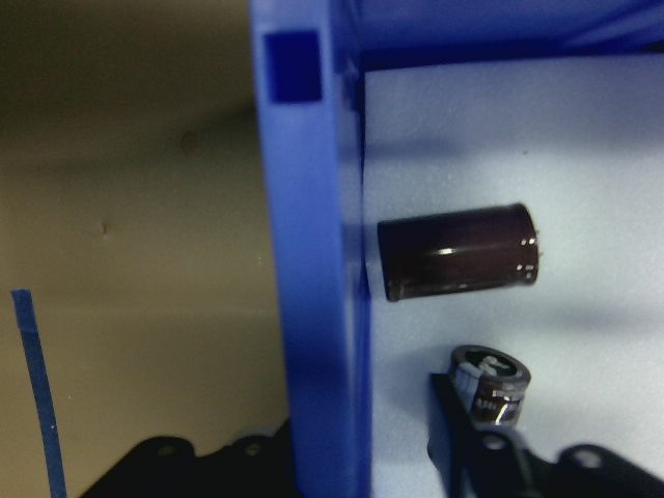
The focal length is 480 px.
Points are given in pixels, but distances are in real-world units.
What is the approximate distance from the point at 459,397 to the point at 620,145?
0.110 meters

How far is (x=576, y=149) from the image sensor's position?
0.576 ft

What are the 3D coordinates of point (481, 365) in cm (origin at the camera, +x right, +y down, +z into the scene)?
(5.6, 4.5, 18.4)

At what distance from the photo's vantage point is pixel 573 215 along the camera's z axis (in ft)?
0.596

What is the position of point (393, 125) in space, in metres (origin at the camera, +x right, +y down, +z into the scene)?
(0.021, -0.046, 0.177)

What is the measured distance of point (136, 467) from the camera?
0.101 m

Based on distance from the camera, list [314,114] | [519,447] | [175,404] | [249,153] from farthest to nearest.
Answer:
[175,404] → [249,153] → [519,447] → [314,114]

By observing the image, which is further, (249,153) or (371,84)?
(249,153)

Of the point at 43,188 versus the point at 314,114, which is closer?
the point at 314,114

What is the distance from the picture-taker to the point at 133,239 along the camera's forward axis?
0.223 meters

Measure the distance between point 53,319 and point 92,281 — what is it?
0.030 metres

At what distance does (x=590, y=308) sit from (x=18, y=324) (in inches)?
10.42

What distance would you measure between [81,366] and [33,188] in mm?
91

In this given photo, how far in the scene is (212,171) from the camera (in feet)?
0.697

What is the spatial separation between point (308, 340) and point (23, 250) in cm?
20.9

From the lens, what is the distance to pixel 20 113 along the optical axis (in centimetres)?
21.2

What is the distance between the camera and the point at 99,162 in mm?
215

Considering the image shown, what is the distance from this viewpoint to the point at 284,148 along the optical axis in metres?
0.068

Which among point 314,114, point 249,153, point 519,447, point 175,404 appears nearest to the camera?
point 314,114

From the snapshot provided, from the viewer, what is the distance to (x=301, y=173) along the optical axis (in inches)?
2.75

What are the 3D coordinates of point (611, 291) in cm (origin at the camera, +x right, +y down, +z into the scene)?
(10.8, 1.6, 18.9)

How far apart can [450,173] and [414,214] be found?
2.0 cm

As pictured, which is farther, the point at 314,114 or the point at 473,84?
the point at 473,84
